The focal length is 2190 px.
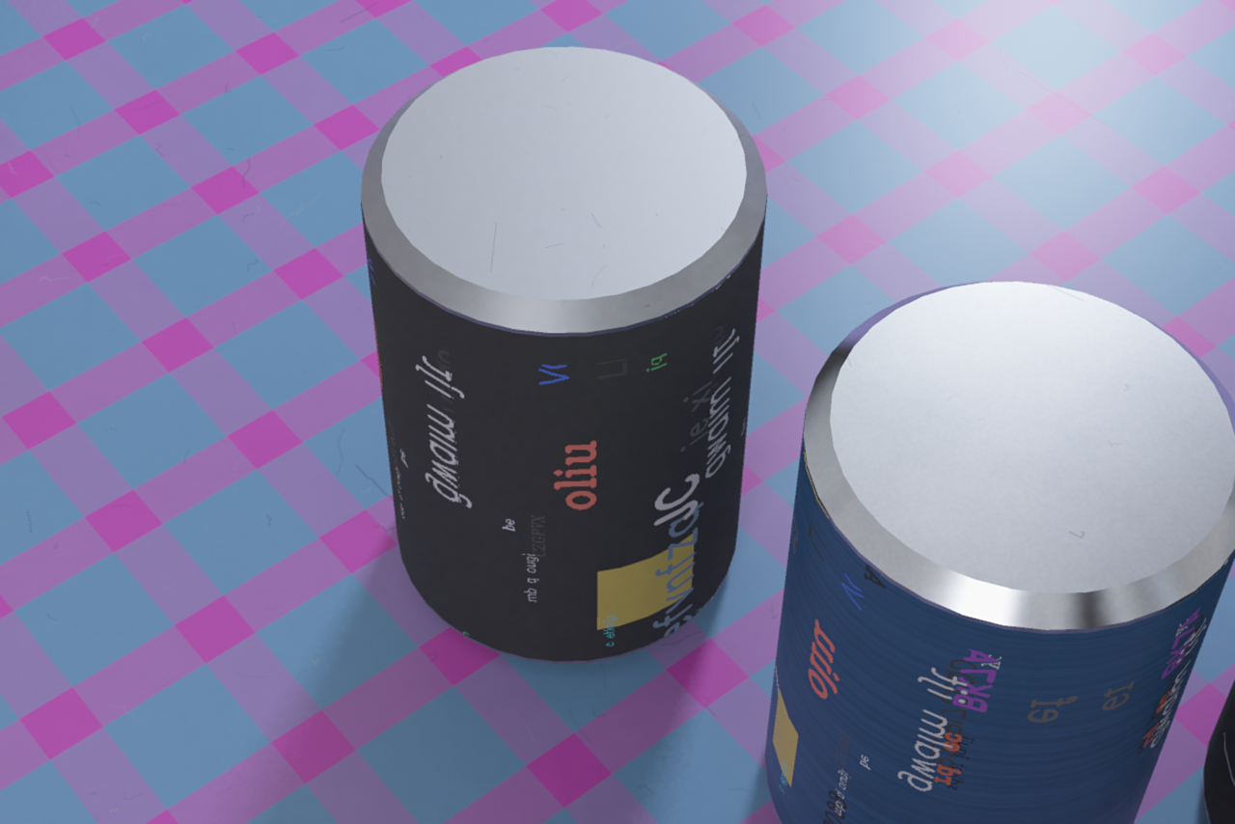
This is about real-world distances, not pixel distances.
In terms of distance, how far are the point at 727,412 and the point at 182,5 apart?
25.0 cm

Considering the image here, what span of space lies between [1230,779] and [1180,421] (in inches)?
3.64

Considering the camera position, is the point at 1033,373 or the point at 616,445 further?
the point at 616,445

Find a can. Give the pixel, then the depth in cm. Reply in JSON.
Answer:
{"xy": [565, 345], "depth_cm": 37.8}

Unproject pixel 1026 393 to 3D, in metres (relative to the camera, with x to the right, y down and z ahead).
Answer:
(0.068, -0.003, 0.363)

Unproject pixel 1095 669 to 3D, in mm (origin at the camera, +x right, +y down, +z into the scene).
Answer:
(76, 41, 347)

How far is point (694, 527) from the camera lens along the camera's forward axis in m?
0.43

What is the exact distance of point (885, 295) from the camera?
0.53m

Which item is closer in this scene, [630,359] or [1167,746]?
[630,359]

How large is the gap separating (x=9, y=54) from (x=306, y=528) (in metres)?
0.18

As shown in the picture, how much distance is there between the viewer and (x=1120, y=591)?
13.30 inches

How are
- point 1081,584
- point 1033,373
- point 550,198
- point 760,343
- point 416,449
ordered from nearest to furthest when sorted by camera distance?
point 1081,584, point 1033,373, point 550,198, point 416,449, point 760,343

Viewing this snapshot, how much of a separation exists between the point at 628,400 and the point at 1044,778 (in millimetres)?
97

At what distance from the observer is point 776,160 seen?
55.8 cm

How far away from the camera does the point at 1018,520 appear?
1.135 ft

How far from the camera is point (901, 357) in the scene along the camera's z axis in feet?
1.21

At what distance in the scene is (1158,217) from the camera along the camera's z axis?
0.55 m

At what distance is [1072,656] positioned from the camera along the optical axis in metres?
0.34
